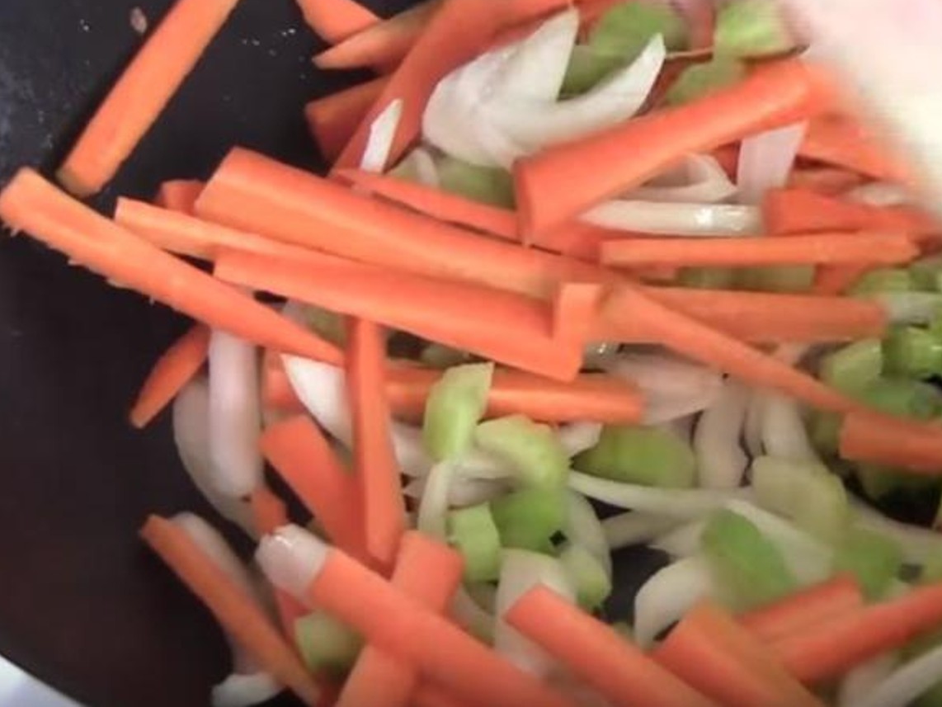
Q: How wide does the julienned carrot @ (370, 229) measure in mm? Just the number.
A: 11
Q: How wide is the green celery piece @ (640, 457), so I know how far to open the claw in mm? Just the number.
A: 10
Q: Could you tell me how long the green celery piece @ (640, 457) is in the real world in mm? Just the number.
A: 20
Q: The julienned carrot @ (370, 229) — real length in mm? Just the number.
A: 71
Q: Estimate how far from the lens the carrot stick @ (419, 308) is. (Unit: mm) Just the number.
A: 486
Q: Check the length of the carrot stick @ (419, 308). (Unit: mm) Just the number.
A: 63
Q: Measure the width of the carrot stick @ (419, 308) from the image. (Unit: mm) Just the number.
A: 9
Q: Please give distance of the green celery piece @ (640, 457) from the carrot stick @ (419, 308). (Unit: mm) Just the number.
A: 47
